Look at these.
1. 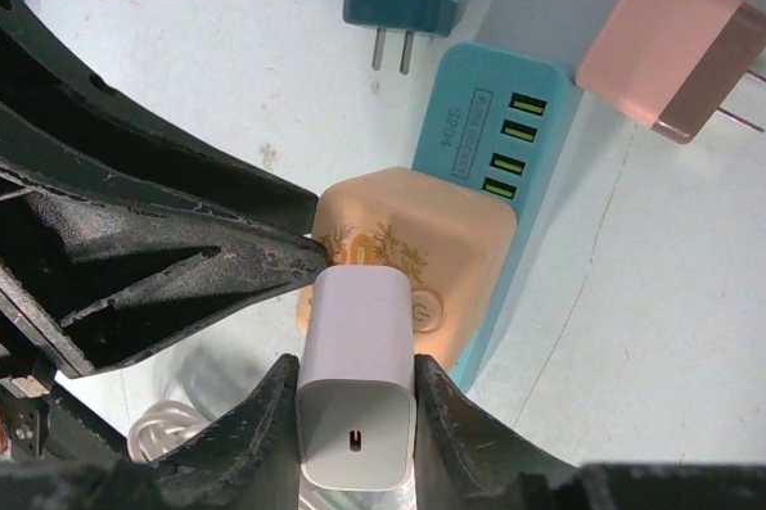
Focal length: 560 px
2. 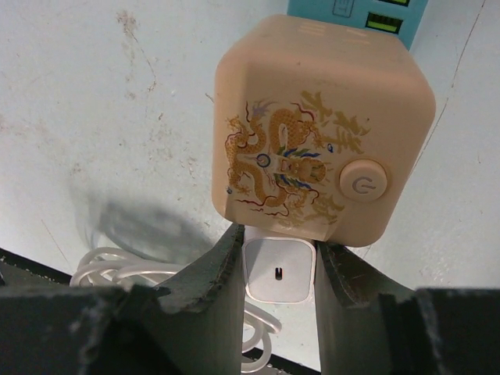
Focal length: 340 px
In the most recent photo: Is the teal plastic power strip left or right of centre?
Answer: right
